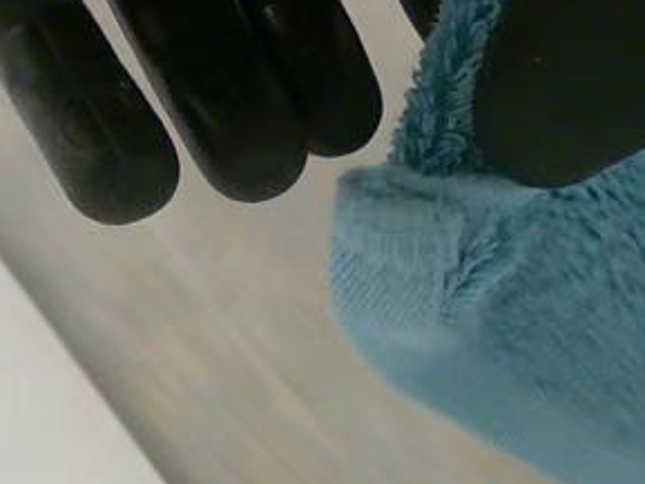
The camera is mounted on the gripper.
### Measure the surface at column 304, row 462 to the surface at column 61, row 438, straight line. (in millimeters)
approx. 159 millimeters

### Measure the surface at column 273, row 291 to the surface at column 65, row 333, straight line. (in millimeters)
approx. 166 millimeters

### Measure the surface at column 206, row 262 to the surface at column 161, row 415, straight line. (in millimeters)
approx. 111 millimeters

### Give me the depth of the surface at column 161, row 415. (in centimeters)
approx. 61.5 centimeters

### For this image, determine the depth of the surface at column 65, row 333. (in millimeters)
approx. 652 millimeters

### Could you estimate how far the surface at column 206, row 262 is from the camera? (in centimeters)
approx. 62.3 centimeters

